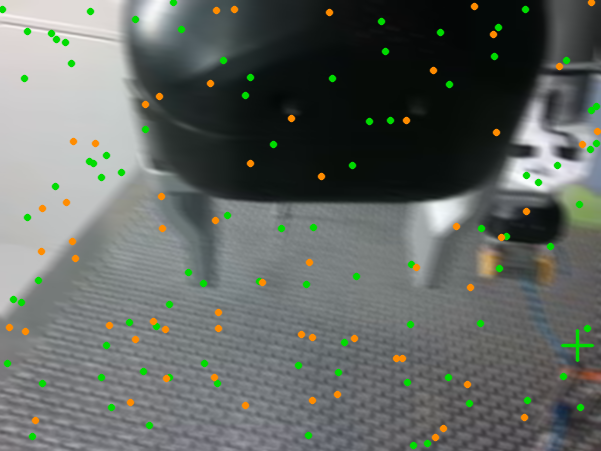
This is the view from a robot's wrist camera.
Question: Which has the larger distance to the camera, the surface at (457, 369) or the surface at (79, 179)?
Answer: The surface at (79, 179)

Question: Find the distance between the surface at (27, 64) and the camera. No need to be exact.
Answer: ~150 cm

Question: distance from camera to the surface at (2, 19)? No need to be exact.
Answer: ~144 cm

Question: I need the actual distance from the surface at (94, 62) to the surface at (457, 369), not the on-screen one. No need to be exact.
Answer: ~124 cm

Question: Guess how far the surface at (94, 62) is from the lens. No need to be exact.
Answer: ~148 cm

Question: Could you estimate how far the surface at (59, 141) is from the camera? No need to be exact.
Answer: ~161 cm

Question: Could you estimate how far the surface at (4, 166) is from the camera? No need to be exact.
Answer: ~167 cm

